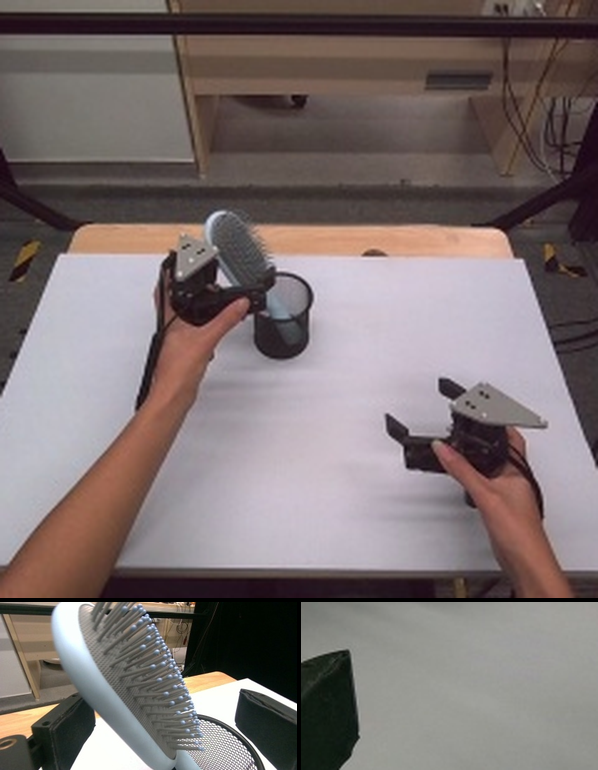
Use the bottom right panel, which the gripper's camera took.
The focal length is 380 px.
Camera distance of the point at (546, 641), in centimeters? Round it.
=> Roughly 23 cm.
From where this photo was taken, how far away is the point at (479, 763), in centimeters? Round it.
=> Roughly 18 cm.
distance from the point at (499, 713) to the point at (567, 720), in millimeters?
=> Roughly 34 mm.
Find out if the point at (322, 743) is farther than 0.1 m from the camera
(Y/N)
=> N.
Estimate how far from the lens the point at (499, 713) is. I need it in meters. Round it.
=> Roughly 0.19 m.
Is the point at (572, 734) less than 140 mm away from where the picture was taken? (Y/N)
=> N.
